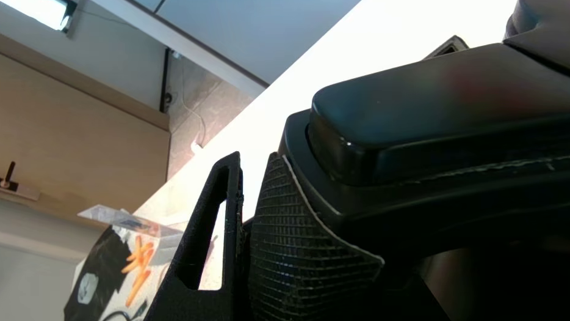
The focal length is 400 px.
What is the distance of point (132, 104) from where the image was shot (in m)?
3.179

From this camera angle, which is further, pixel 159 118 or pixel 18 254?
pixel 159 118

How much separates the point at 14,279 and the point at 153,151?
145.7cm

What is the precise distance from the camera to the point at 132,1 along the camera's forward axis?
5.613ft

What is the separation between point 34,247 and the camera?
2.072 m

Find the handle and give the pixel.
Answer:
(465, 104)

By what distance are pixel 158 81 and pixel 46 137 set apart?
148.4cm

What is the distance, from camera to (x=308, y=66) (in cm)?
55.9

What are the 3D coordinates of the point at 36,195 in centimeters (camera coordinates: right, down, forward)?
(-144.8, 20.3, 215.0)

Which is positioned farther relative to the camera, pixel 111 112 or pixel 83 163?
pixel 111 112

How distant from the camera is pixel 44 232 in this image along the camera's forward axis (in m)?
2.162

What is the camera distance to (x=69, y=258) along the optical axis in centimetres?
200.6

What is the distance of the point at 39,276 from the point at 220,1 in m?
1.593

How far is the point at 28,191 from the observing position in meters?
2.146

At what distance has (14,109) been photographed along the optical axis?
2.369 metres

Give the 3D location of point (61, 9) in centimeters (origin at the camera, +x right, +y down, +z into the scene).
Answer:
(-198.4, -134.0, 339.8)

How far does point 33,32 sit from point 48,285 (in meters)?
2.131

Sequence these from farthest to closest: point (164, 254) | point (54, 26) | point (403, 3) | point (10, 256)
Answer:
point (54, 26)
point (10, 256)
point (164, 254)
point (403, 3)
